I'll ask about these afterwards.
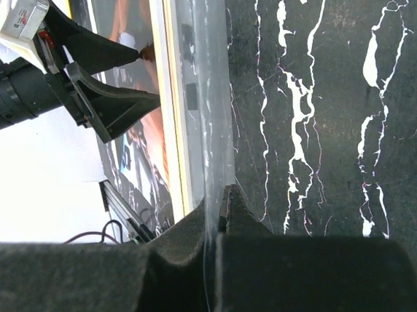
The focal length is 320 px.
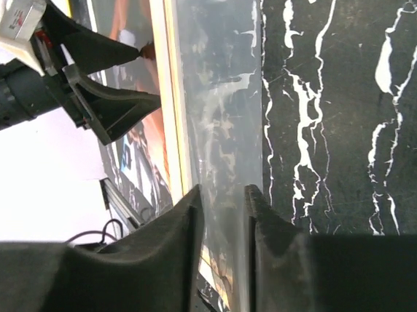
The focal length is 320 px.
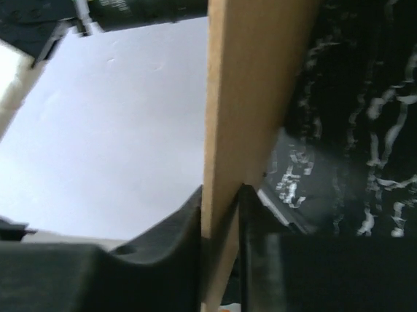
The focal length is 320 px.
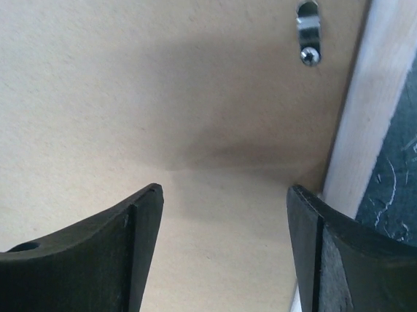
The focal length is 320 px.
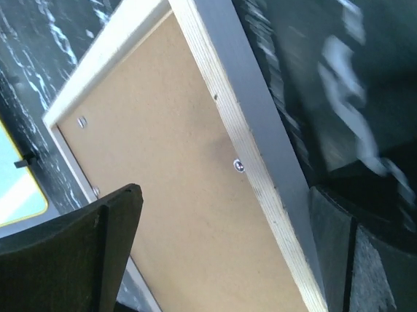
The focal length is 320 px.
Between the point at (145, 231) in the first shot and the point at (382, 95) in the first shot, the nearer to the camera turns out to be the point at (382, 95) in the first shot.
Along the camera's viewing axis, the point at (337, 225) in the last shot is 4 inches out.
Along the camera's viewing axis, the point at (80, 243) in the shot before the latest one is 3 inches out.
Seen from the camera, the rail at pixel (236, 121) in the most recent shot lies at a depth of 5 inches.
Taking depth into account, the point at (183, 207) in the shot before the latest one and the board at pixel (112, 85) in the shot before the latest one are 3 inches apart.
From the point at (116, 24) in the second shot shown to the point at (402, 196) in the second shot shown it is 18 inches.
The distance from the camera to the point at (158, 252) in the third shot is 3 inches.
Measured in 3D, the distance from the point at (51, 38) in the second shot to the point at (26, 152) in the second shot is 23 inches.
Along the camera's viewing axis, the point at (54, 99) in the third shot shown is 22 inches out.
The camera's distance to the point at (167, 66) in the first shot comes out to 14 inches.
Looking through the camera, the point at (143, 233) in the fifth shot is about 14 inches away.
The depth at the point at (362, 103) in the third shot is 11 inches.
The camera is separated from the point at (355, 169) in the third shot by 12 inches.
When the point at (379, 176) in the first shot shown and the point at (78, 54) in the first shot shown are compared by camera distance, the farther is the point at (78, 54) in the first shot shown.
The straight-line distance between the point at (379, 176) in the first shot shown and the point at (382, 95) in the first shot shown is 2 inches.
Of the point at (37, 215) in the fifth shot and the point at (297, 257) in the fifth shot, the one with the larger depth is the point at (37, 215) in the fifth shot.
